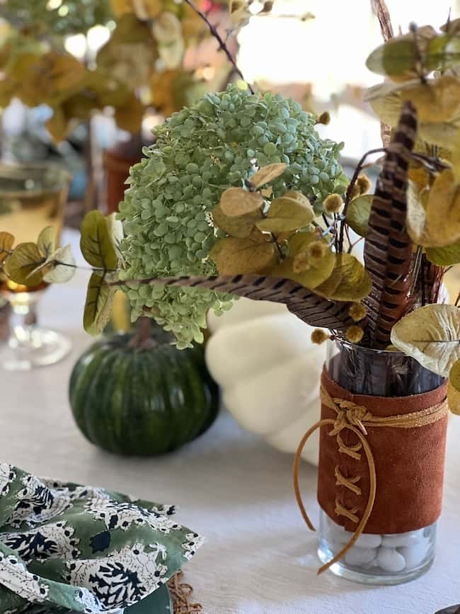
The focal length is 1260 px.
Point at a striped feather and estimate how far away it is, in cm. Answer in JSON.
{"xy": [390, 238], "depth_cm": 89.2}
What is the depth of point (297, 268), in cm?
87.3
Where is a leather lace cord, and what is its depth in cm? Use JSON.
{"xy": [357, 427], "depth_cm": 100.2}
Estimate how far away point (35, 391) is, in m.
1.42
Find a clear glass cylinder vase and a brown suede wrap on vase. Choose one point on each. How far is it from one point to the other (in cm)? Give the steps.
Clear glass cylinder vase: pixel (379, 546), depth ≈ 104.8 cm
Brown suede wrap on vase: pixel (391, 461), depth ≈ 101.0 cm
Gap across the image ≈ 7.6 cm
Depth gap = 104.8 − 101.0 = 3.8 cm
Straight-line distance = √(gap across the image² + depth gap²) = √(7.6² + 3.8²) = 8.5 cm
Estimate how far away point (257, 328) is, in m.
1.24
